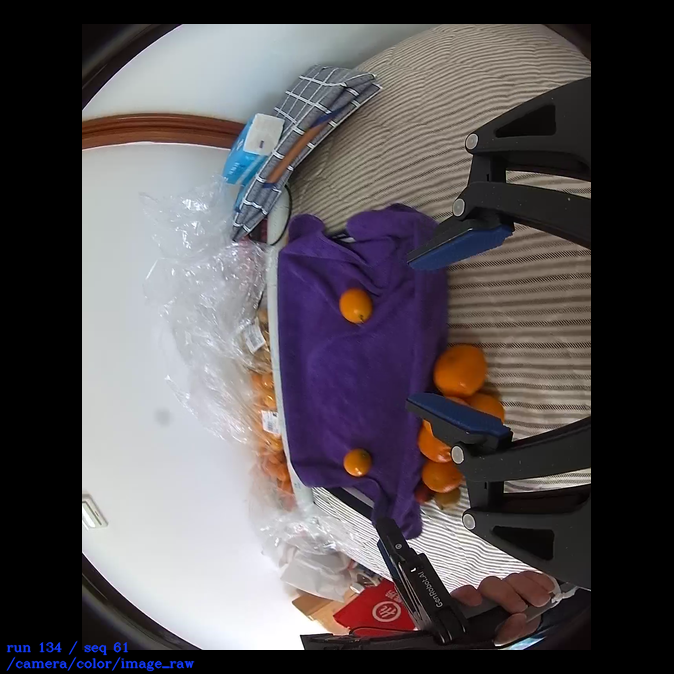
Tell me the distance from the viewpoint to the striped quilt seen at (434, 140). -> 6.5 in
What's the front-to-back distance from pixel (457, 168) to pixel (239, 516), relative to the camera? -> 10.3 in
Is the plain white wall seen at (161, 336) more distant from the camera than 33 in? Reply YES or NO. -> NO
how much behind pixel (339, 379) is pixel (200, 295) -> 2.1 in
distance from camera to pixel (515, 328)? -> 5.9 in
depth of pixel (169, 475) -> 12.8 in
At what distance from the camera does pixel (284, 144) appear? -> 9.1 in
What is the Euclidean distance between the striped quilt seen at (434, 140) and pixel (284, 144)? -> 7.3 in
